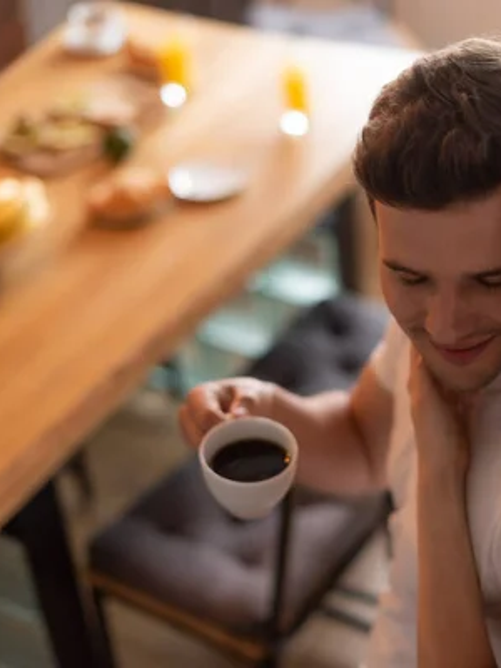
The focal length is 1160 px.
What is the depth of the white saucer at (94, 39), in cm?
241.6
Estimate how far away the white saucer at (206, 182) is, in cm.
201.2
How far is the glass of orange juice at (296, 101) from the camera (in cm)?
216.0
